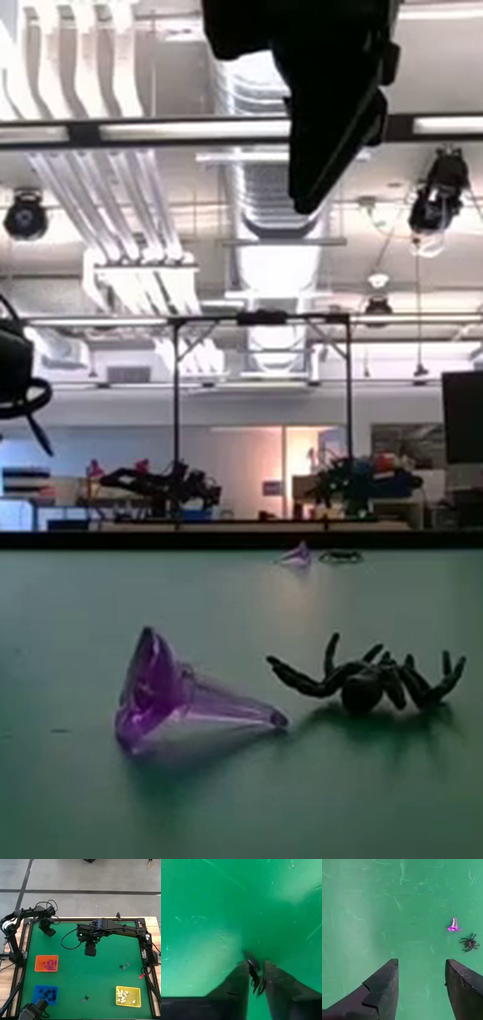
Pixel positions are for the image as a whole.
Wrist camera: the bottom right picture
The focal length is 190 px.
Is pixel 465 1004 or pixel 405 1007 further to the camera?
pixel 405 1007

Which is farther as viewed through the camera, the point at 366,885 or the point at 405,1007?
the point at 405,1007

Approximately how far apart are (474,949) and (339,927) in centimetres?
22.4

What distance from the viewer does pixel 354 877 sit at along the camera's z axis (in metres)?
0.301

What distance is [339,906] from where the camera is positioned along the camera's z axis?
30.3 centimetres

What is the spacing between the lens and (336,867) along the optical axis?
297mm

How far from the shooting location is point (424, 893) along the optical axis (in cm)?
31.0

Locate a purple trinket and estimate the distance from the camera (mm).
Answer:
[454, 925], 318 mm

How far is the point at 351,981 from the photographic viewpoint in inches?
12.47

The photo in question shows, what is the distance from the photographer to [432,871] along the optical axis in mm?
307

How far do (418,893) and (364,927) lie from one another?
10.1 cm

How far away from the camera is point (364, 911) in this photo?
1.007 ft

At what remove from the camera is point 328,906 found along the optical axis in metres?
0.302

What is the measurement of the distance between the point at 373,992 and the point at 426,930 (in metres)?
0.255

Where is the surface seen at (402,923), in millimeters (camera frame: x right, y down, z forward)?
(1, -26, 313)

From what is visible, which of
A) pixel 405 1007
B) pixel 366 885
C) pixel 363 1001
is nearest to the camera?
pixel 363 1001

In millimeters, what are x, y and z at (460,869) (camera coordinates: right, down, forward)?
(94, -114, 309)

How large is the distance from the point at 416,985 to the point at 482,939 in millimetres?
137
